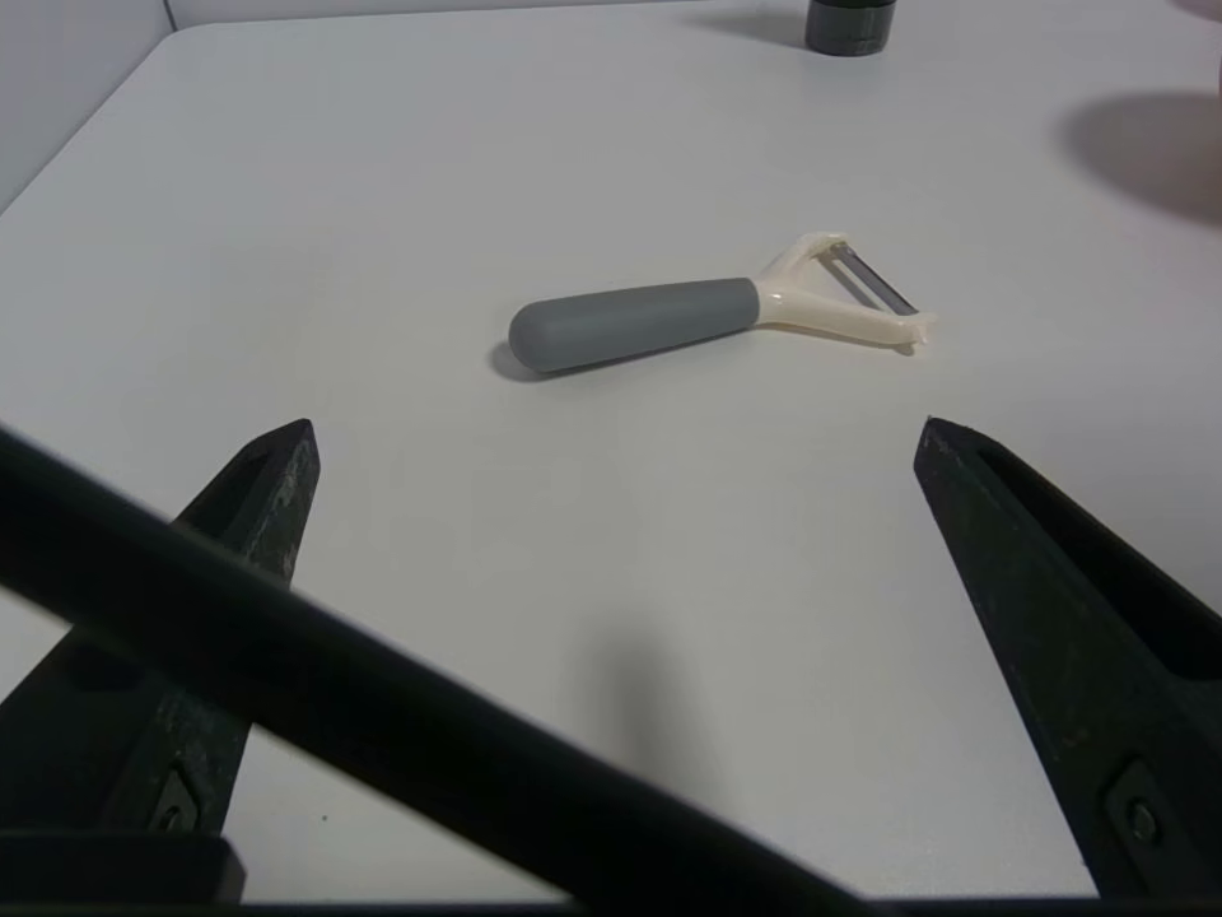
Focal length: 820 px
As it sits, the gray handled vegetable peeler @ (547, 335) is 2 centimetres tall.
